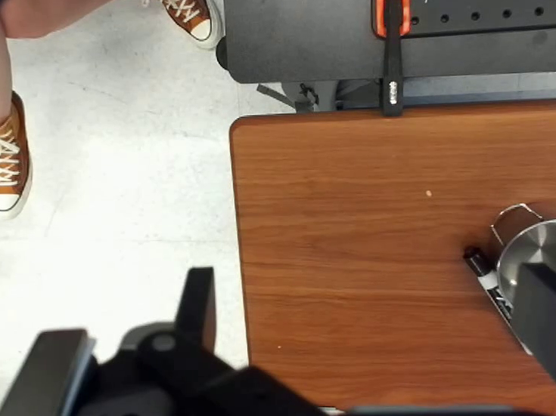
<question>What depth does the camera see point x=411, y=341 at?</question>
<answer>23.0 inches</answer>
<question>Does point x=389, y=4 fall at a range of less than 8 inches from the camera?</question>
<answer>no</answer>
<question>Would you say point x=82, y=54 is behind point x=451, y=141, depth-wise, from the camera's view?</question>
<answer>yes</answer>
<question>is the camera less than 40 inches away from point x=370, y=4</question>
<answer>yes</answer>
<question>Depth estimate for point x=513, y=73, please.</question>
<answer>19.9 inches</answer>
